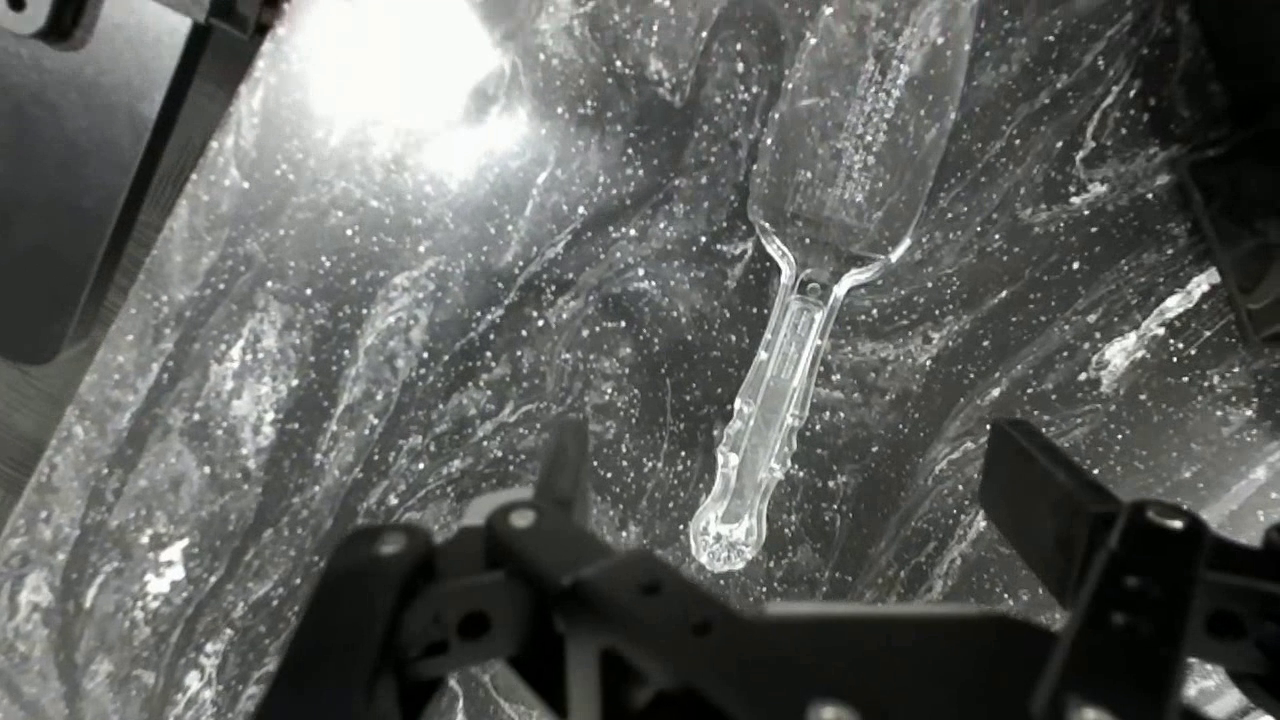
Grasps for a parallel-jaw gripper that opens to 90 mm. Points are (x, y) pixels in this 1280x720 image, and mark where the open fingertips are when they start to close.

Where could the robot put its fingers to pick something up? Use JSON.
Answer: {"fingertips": [[738, 276], [818, 238]]}

